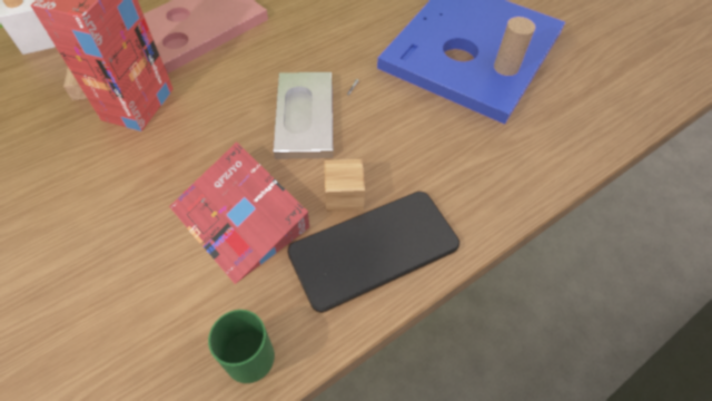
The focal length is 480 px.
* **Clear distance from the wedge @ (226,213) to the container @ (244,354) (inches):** 1.8
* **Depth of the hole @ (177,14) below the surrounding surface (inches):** 0.3
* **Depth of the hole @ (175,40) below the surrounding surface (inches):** 0.3
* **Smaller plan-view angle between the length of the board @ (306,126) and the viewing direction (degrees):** 4
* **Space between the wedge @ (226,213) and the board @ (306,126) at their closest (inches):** 1.0
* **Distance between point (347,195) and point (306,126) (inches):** 4.5
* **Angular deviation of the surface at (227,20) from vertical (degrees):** 90
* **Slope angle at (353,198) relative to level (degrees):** 90
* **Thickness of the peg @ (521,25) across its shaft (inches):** 1.1
